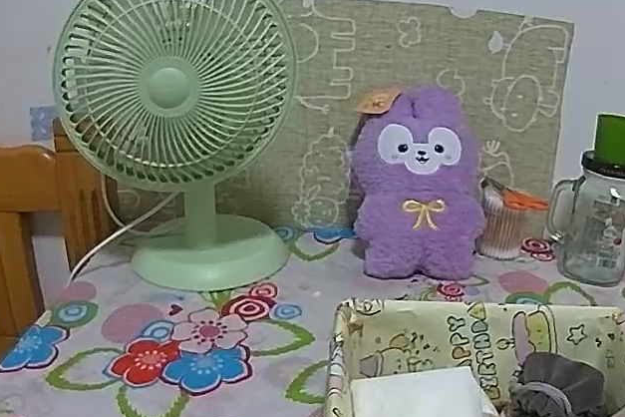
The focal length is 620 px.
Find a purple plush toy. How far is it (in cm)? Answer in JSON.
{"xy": [417, 197], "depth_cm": 63.6}
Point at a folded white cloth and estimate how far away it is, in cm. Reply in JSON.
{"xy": [419, 415], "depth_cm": 31.6}
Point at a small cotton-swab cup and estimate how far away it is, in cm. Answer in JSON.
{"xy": [502, 221], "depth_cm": 69.9}
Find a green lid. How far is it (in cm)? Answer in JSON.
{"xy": [620, 142], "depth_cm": 61.5}
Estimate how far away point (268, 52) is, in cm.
49.5
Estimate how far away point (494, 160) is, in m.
0.756
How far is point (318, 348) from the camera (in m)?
0.517
